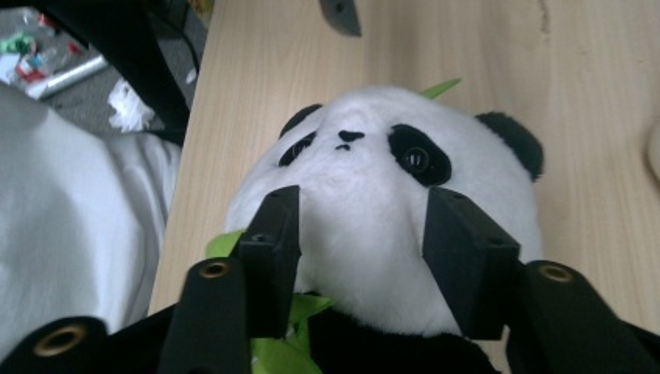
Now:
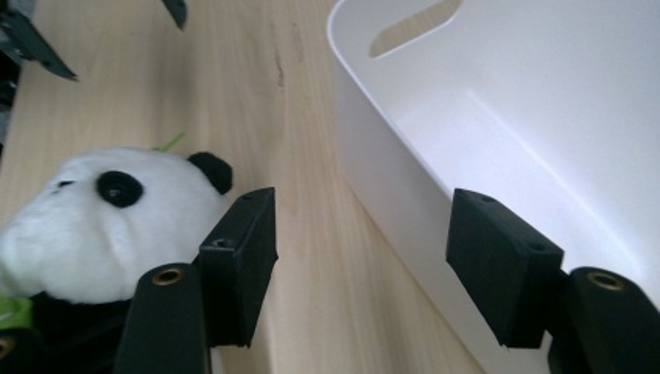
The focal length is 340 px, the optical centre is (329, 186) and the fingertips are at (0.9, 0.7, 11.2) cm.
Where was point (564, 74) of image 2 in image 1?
out of view
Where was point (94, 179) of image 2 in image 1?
[386, 135]
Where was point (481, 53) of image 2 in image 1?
out of view
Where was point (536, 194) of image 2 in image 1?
out of view
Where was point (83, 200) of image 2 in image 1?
[386, 167]
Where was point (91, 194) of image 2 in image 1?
[390, 158]
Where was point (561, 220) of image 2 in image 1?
out of view
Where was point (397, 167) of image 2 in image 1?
out of view
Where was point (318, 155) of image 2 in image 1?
[602, 139]
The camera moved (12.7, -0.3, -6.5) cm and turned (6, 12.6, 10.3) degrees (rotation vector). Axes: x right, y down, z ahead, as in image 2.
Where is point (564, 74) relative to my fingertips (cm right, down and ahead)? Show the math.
Match in image 1: out of view, so can't triangulate
Depth ≈ 25.9 cm
Right of the camera ≈ 18.1 cm
Down from the camera ≈ -8.7 cm
From the fingertips = (right, down, depth) - fingertips = (18.1, -8.7, 25.9) - (0.9, 0.7, 11.2) = (17.2, -9.4, 14.7) cm
If I closed now, would that point be between the fingertips? no
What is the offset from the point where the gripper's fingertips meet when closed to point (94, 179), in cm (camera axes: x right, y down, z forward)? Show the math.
Match in image 1: (386, 135)
Lens distortion: small
Without the rotation = (386, 135) rotated by (-6, -12.6, -10.3) degrees = (304, 169)
Disparity in x = 304 - 94 = 210 px
Pixels from centre = 304 - 329 = -25 px
Depth = (focal length * move right - pixels from centre * move ahead) / disparity = (340 * 12.7 - (-25) * (-6.5)) / 210 = (4318 - 162.5) / 210 = 4155.5 / 210 = 19.8 cm
Right of the camera ≈ -13.9 cm
Down from the camera ≈ -0.4 cm
From the fingertips = (right, down, depth) - fingertips = (-13.9, -0.4, 19.8) - (0.9, 0.7, 11.2) = (-14.8, -1.1, 8.6) cm
If I closed now, would that point be between the fingertips? no
